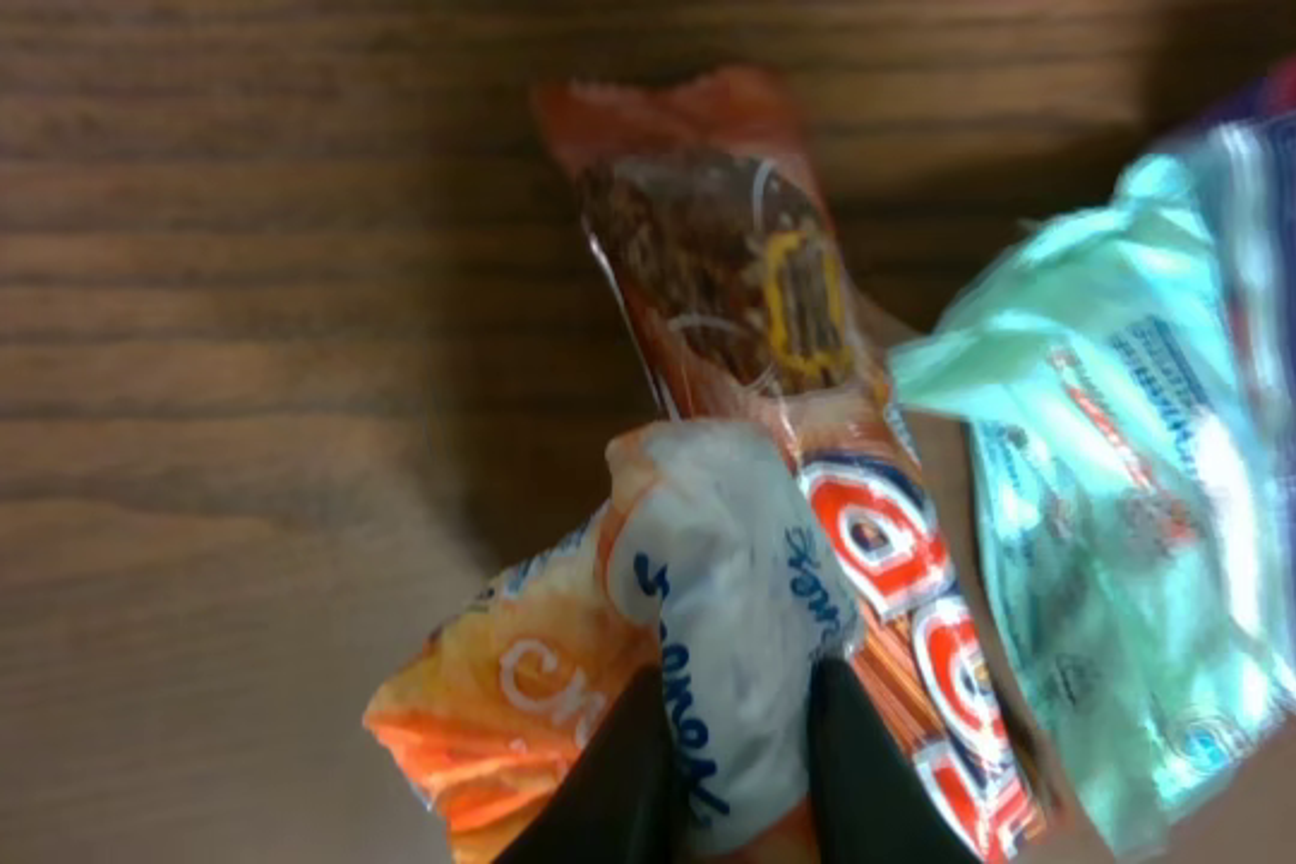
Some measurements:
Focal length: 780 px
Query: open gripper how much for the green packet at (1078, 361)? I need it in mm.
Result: 52 mm
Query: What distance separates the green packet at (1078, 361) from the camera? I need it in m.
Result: 0.125 m
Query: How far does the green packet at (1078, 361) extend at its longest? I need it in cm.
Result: 9.5 cm
